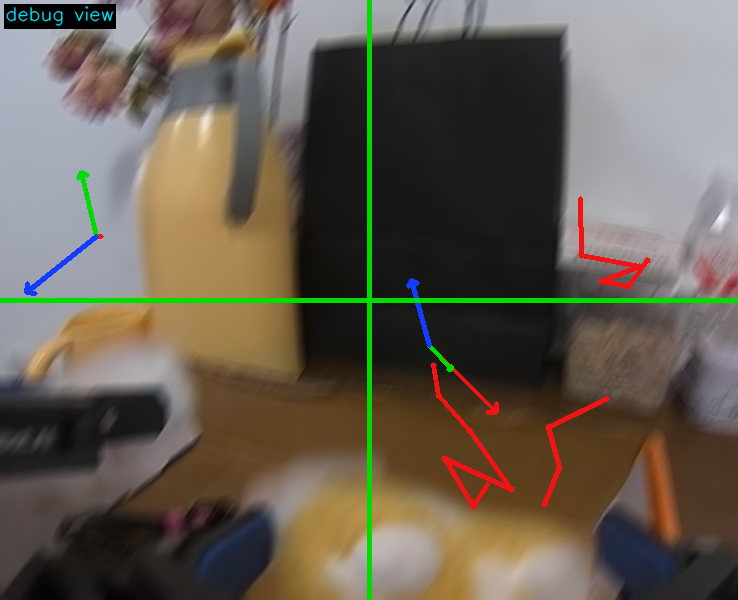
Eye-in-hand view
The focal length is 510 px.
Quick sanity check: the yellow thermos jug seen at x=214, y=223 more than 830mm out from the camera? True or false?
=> false
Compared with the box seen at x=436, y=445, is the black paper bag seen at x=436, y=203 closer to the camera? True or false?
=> false
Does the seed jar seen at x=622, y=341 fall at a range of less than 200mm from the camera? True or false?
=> false
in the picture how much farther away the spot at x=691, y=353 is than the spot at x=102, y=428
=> by 269mm
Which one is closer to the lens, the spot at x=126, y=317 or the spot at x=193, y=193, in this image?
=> The spot at x=193, y=193, it seems.
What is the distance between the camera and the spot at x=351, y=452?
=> The camera is 310mm from the spot at x=351, y=452.
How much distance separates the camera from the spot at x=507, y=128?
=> Its depth is about 413mm.
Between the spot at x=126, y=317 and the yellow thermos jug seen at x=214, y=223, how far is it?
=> Somewhere around 176mm.
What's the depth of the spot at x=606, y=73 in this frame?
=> Close to 463mm.
